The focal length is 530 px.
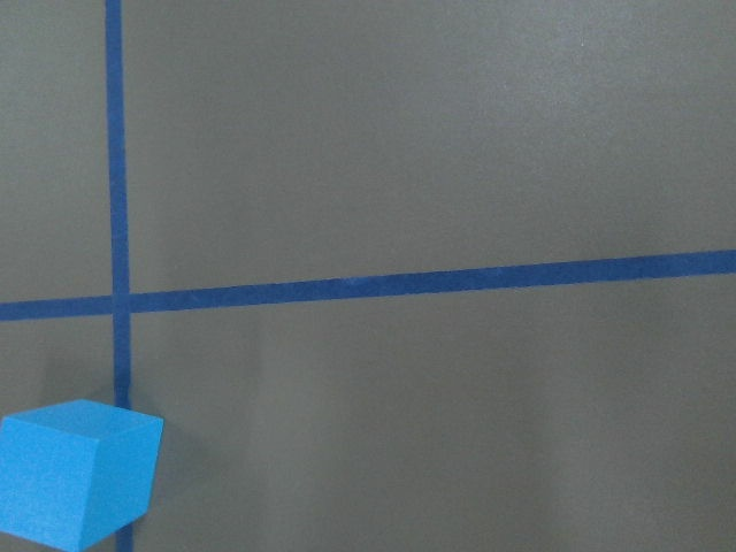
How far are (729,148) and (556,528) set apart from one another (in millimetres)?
183

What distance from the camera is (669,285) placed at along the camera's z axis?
23.1 centimetres

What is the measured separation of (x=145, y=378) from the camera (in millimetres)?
274

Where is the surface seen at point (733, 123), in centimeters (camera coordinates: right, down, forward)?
(16.0, -6.6, 23.1)

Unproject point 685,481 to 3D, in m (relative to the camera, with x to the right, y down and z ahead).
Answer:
(0.135, 0.088, 0.225)

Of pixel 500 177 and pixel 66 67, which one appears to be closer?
pixel 500 177

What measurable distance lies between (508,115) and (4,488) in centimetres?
27.8

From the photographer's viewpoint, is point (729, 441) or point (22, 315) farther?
point (22, 315)

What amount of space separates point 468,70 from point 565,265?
103 millimetres

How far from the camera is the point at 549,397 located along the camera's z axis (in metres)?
0.237

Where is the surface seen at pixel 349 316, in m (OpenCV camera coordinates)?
(-0.009, 0.021, 0.256)

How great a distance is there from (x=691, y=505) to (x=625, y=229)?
0.397 feet

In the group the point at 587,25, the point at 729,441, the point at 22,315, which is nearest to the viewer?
the point at 729,441

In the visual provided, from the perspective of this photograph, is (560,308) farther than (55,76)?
No

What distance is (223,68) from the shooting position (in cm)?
27.8

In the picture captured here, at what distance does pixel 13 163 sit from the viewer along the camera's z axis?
29.8 cm

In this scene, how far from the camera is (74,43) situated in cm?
29.6

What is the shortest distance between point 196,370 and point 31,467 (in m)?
0.079

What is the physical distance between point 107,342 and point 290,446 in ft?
0.369

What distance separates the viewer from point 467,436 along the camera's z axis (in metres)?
0.243

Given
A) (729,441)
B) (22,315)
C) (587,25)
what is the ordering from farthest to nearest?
(22,315)
(587,25)
(729,441)

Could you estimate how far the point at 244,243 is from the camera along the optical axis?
269 mm

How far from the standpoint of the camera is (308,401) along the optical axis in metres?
0.257
